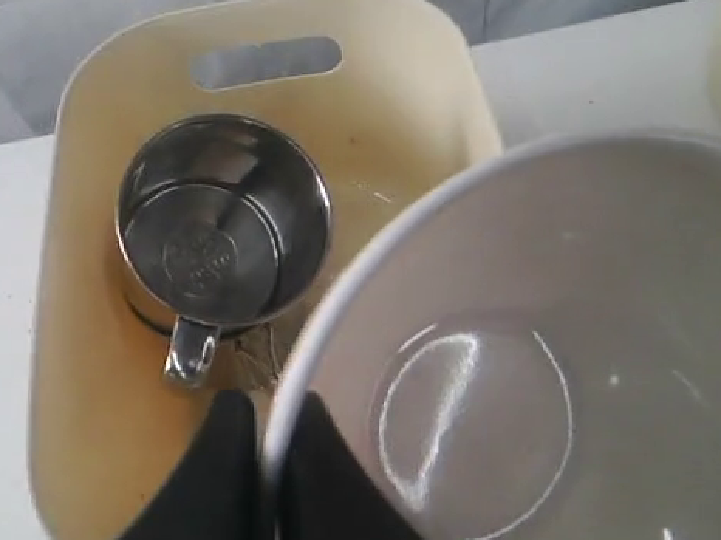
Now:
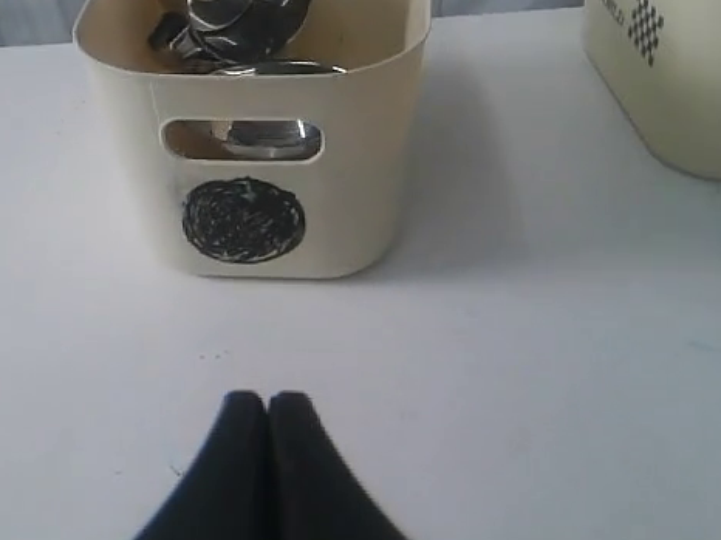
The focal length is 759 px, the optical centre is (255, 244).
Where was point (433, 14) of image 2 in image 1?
[479, 4]
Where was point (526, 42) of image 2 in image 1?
[621, 83]
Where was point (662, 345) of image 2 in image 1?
out of view
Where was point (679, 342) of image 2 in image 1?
out of view
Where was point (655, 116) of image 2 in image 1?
out of view
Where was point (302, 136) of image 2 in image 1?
out of view
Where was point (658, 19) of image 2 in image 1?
out of view
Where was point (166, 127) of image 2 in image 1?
out of view
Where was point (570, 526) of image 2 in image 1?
out of view
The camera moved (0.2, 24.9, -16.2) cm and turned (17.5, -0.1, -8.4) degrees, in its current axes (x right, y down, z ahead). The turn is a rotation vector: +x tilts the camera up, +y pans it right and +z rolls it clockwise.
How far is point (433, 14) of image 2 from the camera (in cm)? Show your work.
Match in image 1: (479, 4)
Lens distortion: small
With the camera's turn undone = (479, 4) rotated by (-17.5, 0.1, 8.4) degrees = (486, 276)
Disparity in y = 276 - 14 = 262 px
Pixels from centre = 276 - 244 = 32 px
Depth = (focal length × move down - pixels from centre × move ahead) / disparity = (759 × 24.9 - 32 × (-16.2)) / 262 = (18899.1 - (-518.4)) / 262 = 19417.5 / 262 = 74.1 cm
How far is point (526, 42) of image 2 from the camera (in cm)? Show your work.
Match in image 1: (621, 83)
Lens distortion: small
With the camera's turn undone = (621, 83) rotated by (-17.5, 0.1, 8.4) degrees = (623, 371)
Disparity in y = 371 - 42 = 329 px
Pixels from centre = 371 - 244 = 127 px
Depth = (focal length × move down - pixels from centre × move ahead) / disparity = (759 × 24.9 - 127 × (-16.2)) / 329 = (18899.1 - (-2057.4)) / 329 = 20956.5 / 329 = 63.7 cm
